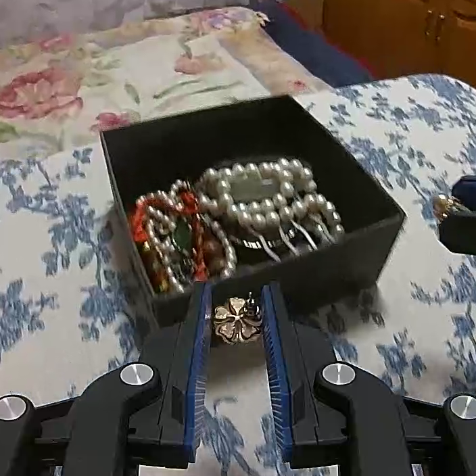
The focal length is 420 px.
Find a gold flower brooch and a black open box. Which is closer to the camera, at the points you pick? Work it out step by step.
Gold flower brooch: pixel (234, 317), depth ≈ 12.9 cm
Black open box: pixel (372, 235), depth ≈ 18.9 cm
Depths: 12.9 < 18.9
Closer to the camera: gold flower brooch
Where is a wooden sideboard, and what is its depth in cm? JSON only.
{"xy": [441, 14], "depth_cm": 130.0}
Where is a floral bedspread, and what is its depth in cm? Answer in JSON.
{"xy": [103, 82], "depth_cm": 101.7}
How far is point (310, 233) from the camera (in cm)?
22.0
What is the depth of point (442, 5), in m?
1.28
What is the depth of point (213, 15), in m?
1.36
